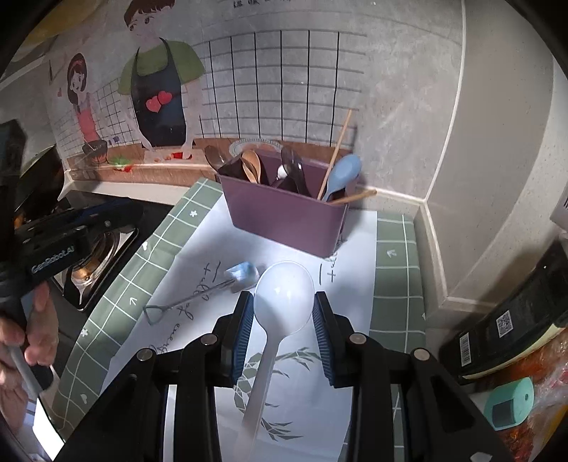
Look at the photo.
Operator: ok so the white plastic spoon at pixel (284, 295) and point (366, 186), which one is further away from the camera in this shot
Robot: Point (366, 186).
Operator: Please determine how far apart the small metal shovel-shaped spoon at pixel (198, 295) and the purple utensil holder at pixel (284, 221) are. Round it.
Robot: 16 cm.
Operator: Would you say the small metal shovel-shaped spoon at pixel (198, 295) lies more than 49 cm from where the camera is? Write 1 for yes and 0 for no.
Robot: 0
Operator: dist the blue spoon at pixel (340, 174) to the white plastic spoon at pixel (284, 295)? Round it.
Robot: 21 cm.
